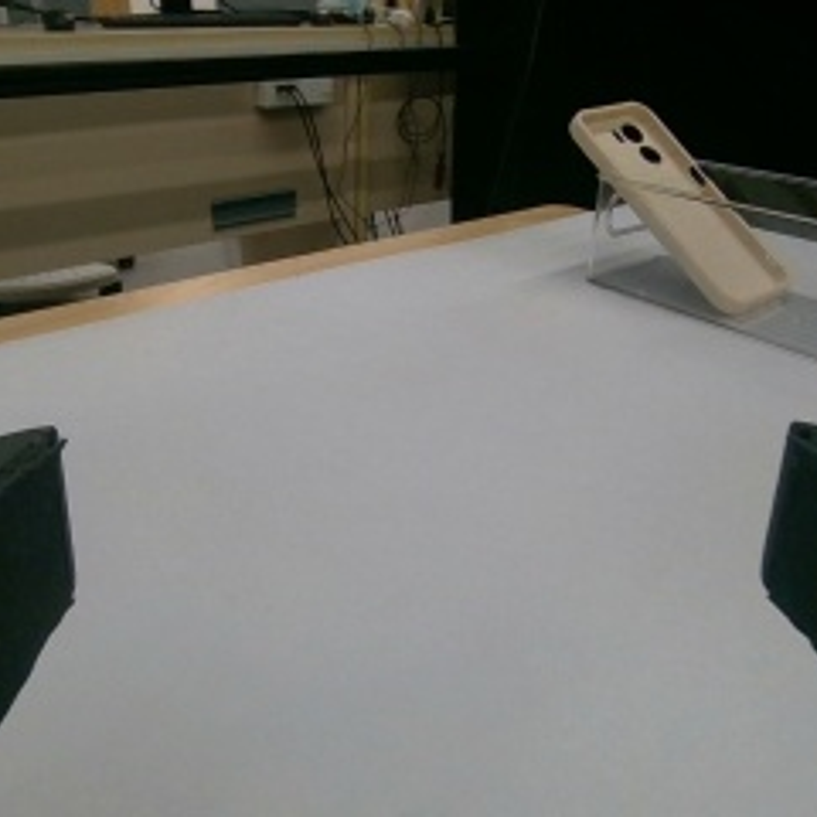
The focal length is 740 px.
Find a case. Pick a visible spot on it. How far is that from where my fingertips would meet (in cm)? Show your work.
Where the fingertips would meet: at (401, 457), depth ≈ 11.4 cm
Case: at (679, 205), depth ≈ 48.0 cm
Forward = object depth - fingertip depth = 48.0 - 11.4 = 36.6 cm
Right of the fingertips ≈ 21.3 cm
Down from the fingertips ≈ -14.0 cm
Distance = sqrt(forward^2 + right^2 + down^2) = sqrt(36.6^2 + 21.3^2 + (-14.0)^2) = 44.6 cm
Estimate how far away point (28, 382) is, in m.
0.379
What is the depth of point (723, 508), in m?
0.284
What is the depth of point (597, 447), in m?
0.322
